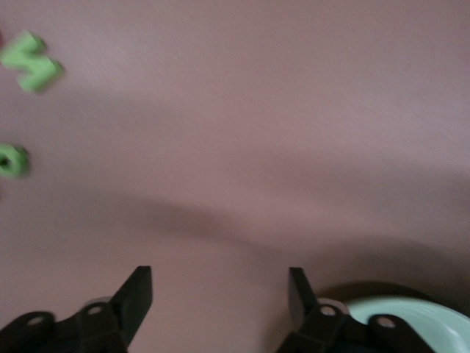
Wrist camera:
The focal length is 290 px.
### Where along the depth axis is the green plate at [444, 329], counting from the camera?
0.242 m

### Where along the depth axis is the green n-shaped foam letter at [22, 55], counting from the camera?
0.206 m

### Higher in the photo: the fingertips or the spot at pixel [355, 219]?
The spot at pixel [355, 219]

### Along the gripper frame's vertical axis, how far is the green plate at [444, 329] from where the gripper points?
0.072 m down

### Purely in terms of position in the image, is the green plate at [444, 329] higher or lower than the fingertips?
Lower

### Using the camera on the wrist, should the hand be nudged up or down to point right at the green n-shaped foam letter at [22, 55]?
Up

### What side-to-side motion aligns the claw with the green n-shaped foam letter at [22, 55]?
0.147 m left

